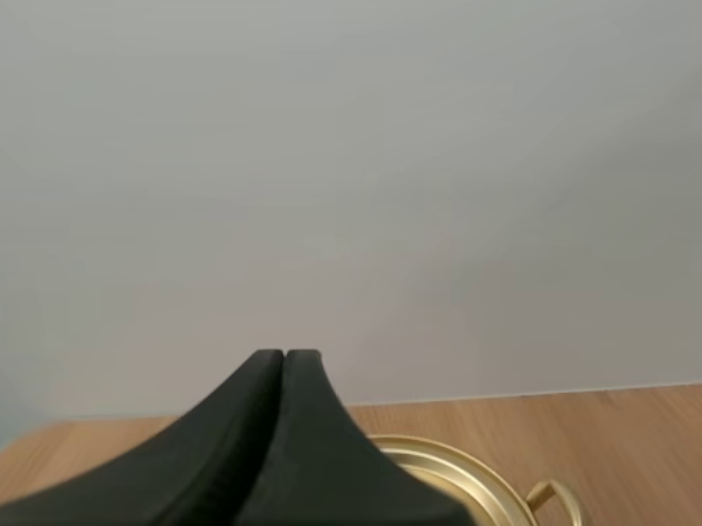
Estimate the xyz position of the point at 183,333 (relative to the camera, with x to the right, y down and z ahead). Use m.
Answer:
(-0.149, 0.063, 0.482)

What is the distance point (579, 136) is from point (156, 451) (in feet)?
1.34

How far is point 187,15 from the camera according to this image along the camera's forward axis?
0.37m

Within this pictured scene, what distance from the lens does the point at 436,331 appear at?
47.7 cm

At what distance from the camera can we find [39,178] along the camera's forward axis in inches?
16.64

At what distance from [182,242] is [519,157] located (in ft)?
0.92

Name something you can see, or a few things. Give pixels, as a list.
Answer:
- side handle (558,521)

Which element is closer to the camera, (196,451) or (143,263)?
(196,451)

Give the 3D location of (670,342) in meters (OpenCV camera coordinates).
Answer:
(0.282, 0.069, 0.478)

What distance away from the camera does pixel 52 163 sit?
16.44 inches

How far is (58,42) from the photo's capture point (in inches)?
15.00

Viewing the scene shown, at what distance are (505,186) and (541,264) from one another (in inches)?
2.99

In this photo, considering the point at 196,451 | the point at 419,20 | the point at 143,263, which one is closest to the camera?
the point at 196,451

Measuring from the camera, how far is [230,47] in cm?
38.3

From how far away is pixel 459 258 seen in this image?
0.45 m

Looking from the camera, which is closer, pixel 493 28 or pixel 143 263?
pixel 493 28

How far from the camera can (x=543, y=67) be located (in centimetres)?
39.0

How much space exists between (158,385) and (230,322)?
0.331 ft
